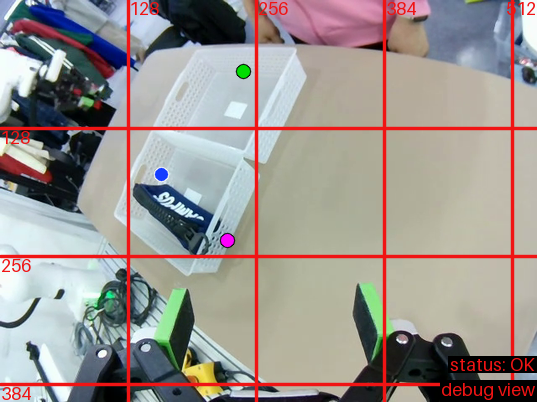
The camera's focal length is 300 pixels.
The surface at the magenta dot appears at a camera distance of 523 millimetres.
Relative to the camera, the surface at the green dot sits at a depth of 631 millimetres.
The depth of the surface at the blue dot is 677 millimetres.
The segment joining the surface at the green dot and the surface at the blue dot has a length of 304 millimetres.
